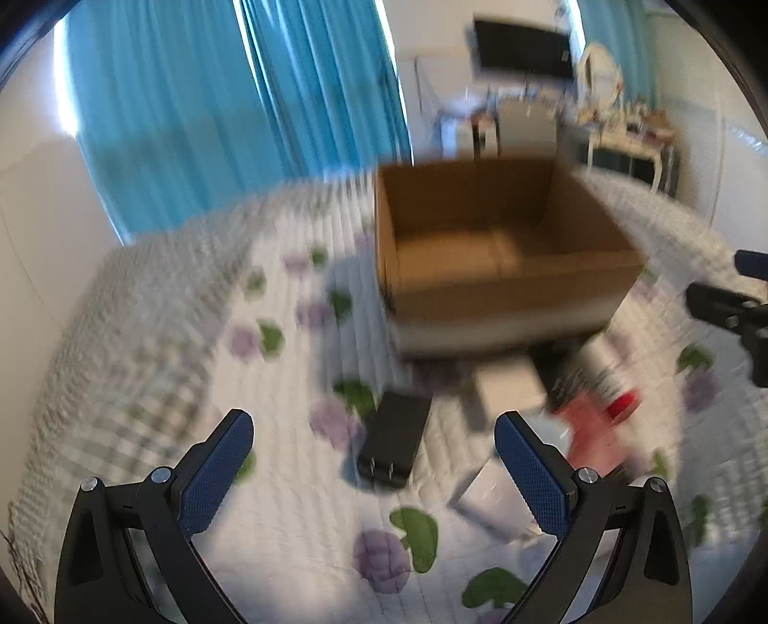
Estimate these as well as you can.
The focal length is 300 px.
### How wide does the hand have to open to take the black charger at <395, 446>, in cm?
About 3.9 centimetres, judging by the image.

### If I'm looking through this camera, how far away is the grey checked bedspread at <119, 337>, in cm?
Close to 25.6 centimetres.

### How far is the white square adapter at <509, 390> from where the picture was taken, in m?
0.212 metres, roughly.

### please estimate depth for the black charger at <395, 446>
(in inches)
7.3 inches, roughly.

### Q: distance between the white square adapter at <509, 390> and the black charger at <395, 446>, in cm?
About 10.1 centimetres apart.

